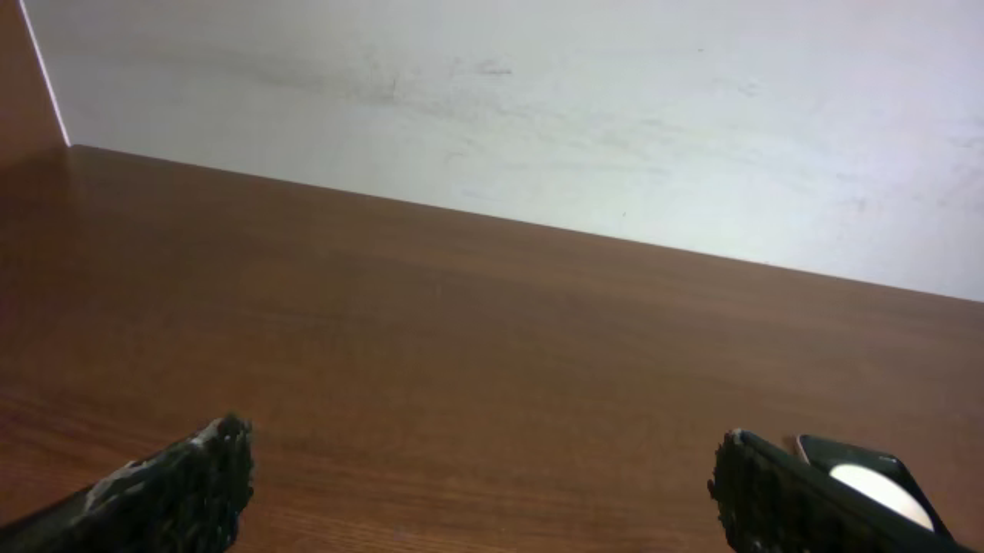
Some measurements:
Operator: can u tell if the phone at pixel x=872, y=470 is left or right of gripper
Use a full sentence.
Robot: To reach the phone at pixel x=872, y=470, the hand has to go right.
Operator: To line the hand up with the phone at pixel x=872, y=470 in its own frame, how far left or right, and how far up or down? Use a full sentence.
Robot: The sideways and vertical offset from the gripper's axis to the phone at pixel x=872, y=470 is 25.8 centimeters right and 19.3 centimeters down.
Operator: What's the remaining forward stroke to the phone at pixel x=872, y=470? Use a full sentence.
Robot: Along the gripper's pointing direction, the phone at pixel x=872, y=470 lies ahead of the fingertips by 17.3 centimeters.
